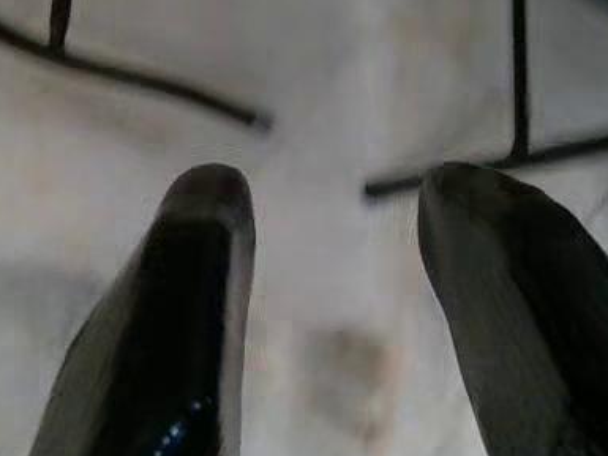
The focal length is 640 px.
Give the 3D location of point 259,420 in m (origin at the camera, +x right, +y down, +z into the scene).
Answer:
(-0.046, 0.192, 0.658)

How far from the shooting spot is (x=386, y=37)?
0.789 metres

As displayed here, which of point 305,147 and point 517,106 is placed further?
point 305,147

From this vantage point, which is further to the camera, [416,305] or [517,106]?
[416,305]

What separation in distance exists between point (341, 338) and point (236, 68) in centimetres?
33.7

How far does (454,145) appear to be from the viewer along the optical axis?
0.748 metres

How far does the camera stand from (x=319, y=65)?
0.766m

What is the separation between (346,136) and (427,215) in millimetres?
636

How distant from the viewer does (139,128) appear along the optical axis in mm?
706

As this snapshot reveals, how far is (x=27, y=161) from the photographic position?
2.223 feet

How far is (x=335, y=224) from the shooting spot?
0.702 metres

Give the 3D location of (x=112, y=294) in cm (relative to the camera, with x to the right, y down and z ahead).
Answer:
(-2.1, 0.7, 7.0)

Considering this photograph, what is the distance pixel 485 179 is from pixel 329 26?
2.425 ft

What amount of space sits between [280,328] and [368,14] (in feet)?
1.340

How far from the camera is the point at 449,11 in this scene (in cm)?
80.5

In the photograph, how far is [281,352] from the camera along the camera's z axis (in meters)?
0.672

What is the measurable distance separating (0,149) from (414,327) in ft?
1.603

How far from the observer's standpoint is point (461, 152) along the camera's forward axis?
0.747 metres

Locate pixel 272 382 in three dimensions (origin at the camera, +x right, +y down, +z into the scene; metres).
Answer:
(-0.034, 0.156, 0.665)

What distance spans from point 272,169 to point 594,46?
0.456m
